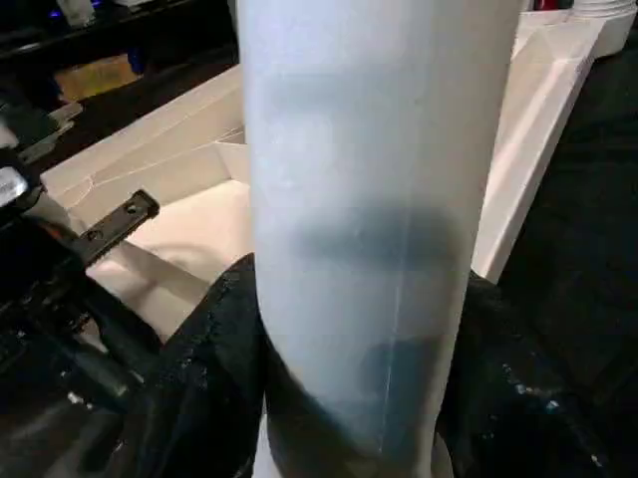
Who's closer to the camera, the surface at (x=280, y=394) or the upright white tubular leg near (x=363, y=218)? Looks like the upright white tubular leg near (x=363, y=218).
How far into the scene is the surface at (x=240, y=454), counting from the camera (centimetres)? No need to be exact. It's roughly 7 centimetres from the lens.
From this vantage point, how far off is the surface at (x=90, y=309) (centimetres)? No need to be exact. Somewhere near 20 centimetres.
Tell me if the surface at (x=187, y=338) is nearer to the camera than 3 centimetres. No
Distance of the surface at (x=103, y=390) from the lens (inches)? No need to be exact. 7 inches, roughly.
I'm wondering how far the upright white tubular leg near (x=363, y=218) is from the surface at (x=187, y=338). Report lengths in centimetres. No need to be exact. I get 4 centimetres.
